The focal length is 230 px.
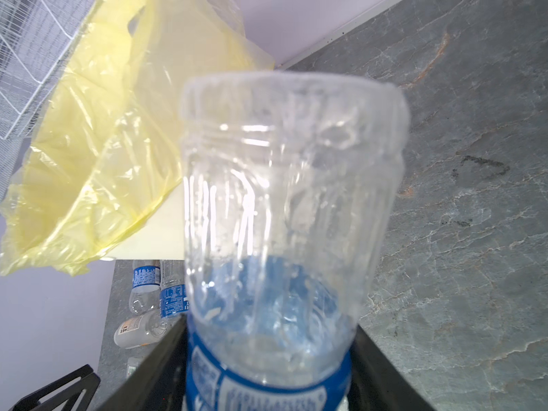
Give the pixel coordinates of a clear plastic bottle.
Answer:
(290, 199)

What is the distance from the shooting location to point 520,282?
24.1 cm

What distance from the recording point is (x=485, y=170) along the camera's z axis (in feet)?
0.898

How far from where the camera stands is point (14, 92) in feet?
1.637

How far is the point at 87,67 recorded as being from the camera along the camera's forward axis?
0.912 ft

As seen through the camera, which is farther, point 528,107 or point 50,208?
point 528,107

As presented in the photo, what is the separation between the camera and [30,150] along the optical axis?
0.850ft

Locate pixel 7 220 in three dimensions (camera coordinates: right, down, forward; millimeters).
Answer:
(-258, 13, 213)

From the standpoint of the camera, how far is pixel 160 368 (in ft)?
0.225

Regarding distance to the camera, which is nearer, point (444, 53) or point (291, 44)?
point (444, 53)

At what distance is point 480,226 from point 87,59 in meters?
0.501

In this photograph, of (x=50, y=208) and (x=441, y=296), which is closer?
(x=50, y=208)

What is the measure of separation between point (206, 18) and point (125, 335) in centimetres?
57.7

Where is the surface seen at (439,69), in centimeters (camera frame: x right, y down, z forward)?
(22.9, -17.7, 32.4)

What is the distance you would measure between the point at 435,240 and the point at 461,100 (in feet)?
0.568

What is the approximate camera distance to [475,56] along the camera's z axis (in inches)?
11.97

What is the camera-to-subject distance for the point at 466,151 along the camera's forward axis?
0.942 ft

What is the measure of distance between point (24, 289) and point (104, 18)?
2.175 ft
